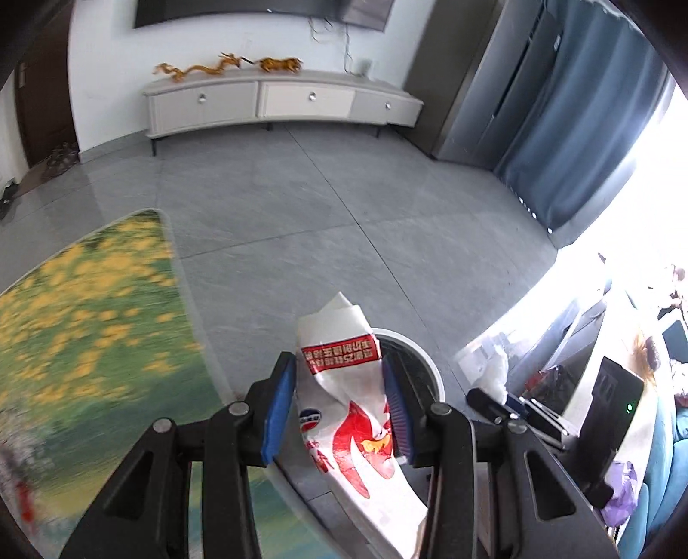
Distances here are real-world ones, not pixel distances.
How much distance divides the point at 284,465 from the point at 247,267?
589mm

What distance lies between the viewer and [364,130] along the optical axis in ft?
5.667

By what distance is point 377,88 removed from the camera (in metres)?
1.354

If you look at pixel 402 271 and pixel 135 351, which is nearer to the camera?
pixel 135 351

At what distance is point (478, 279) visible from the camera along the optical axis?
1050 mm

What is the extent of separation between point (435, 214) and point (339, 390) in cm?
131.7

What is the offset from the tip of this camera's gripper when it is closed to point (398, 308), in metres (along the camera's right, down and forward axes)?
(0.190, 0.026, 0.722)

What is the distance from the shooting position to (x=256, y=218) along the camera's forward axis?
936 millimetres

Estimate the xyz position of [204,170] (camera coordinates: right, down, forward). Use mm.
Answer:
(-652, -577, 1057)

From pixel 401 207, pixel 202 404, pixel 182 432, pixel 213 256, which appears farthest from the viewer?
pixel 401 207

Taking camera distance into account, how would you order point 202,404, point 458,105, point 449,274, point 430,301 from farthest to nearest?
point 458,105
point 449,274
point 430,301
point 202,404

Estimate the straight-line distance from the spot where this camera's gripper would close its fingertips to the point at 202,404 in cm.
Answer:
12.2

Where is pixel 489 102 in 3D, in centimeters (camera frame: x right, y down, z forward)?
(105.6, -133.5, 129.5)

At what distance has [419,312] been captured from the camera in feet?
2.835

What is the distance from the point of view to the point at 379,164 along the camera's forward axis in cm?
143.4

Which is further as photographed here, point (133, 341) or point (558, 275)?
point (558, 275)

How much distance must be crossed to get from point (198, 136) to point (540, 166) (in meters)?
2.546

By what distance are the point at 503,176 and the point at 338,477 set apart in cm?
260.3

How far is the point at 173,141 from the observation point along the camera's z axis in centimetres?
117.0

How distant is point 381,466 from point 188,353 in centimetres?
16.8

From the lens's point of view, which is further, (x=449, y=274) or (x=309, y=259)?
(x=449, y=274)

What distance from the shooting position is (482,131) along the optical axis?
154.5 centimetres

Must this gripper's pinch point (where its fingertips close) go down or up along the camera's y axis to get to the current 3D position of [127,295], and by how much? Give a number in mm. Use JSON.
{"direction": "up", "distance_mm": 29}

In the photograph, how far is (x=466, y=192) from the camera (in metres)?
1.542

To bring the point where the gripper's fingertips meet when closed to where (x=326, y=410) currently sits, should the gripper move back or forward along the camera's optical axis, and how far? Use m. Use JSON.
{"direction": "back", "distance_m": 0.023}

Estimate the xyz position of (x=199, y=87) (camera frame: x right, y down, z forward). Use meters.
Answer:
(-0.709, -1.020, 0.891)

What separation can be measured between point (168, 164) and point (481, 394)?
1.506 metres
